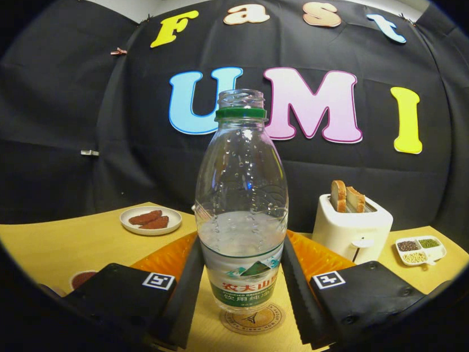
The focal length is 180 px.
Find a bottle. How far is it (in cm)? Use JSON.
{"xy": [240, 199], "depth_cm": 9.6}
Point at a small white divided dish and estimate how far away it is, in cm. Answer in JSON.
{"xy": [135, 212], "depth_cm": 51.6}
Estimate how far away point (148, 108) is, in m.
0.76
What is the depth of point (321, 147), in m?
0.56
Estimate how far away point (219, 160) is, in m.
0.10
